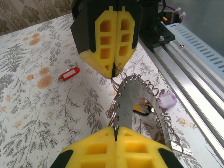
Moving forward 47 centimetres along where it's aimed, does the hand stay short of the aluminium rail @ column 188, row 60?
No.
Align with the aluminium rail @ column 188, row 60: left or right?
Right.
